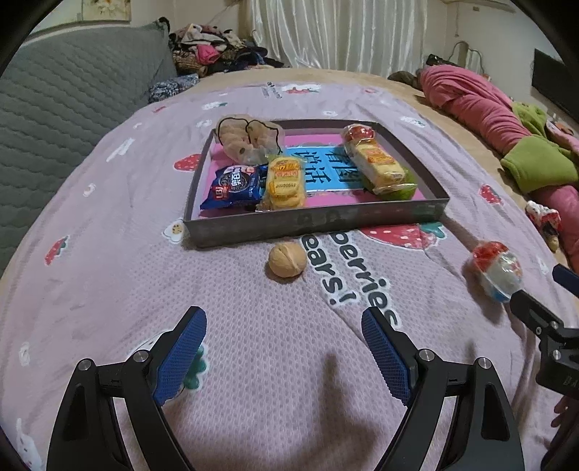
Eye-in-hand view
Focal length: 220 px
The walnut has a width of 1.3 inches.
As far as I can tell, the walnut is 7.2 inches from the camera.
